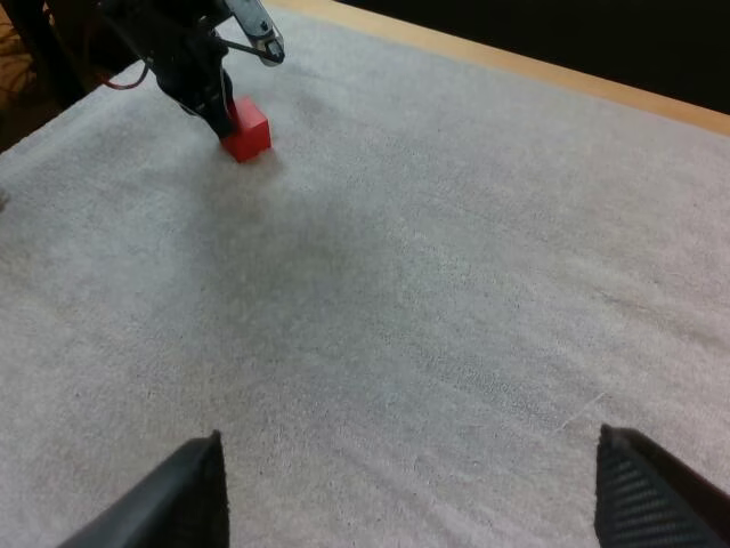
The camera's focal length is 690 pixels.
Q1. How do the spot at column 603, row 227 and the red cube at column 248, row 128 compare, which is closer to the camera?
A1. spot at column 603, row 227

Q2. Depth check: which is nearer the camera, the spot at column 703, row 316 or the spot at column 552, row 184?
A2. spot at column 703, row 316

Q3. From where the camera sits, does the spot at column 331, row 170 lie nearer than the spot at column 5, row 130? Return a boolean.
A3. true

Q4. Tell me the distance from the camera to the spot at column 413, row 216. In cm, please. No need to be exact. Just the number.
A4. 62

